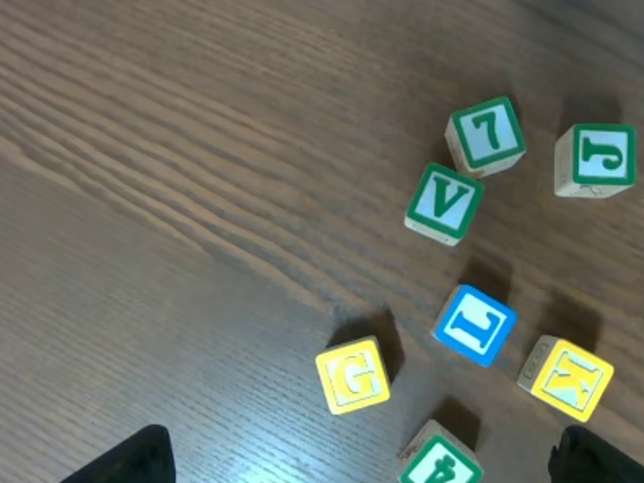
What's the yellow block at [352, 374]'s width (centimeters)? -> In reality, the yellow block at [352, 374] is 3.1cm wide.
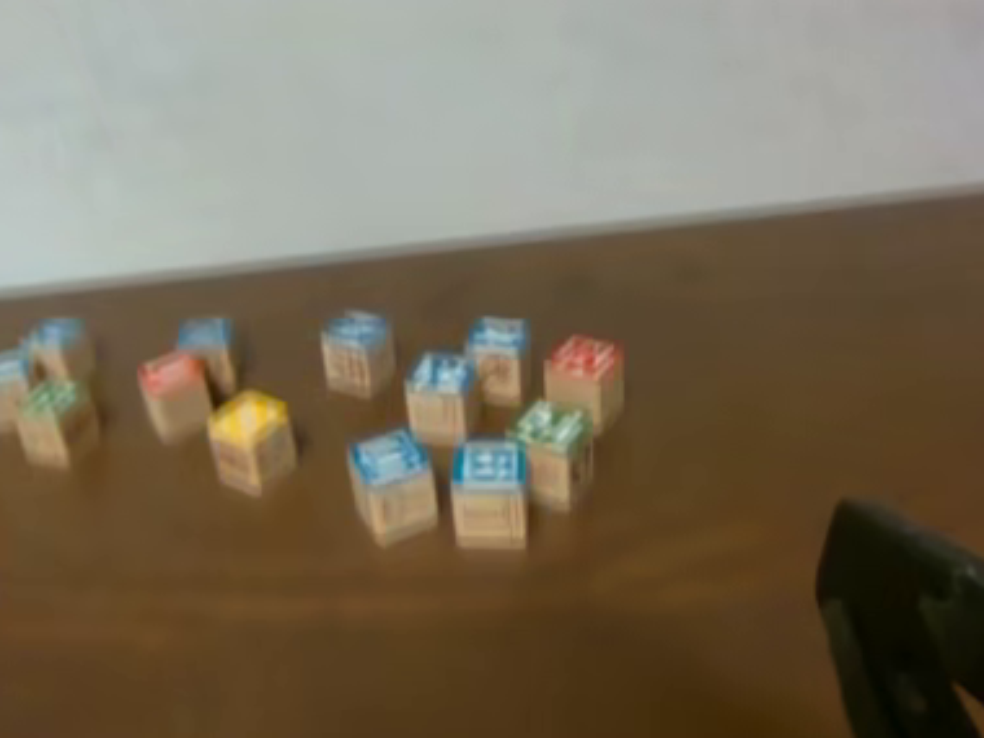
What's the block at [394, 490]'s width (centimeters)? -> In reality, the block at [394, 490] is 3.3cm wide.
